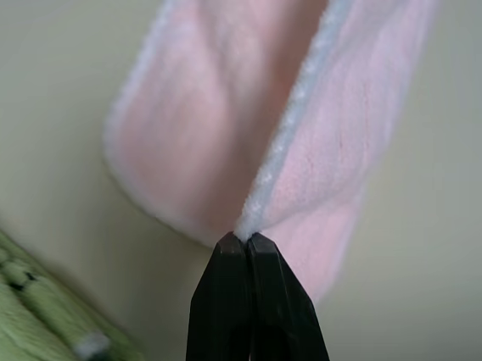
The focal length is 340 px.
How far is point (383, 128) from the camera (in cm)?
19.2
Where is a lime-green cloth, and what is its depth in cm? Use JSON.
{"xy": [22, 343], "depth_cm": 15.4}
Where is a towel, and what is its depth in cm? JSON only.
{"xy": [253, 118], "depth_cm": 20.2}
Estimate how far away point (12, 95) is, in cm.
20.8
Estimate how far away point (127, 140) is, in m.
0.205
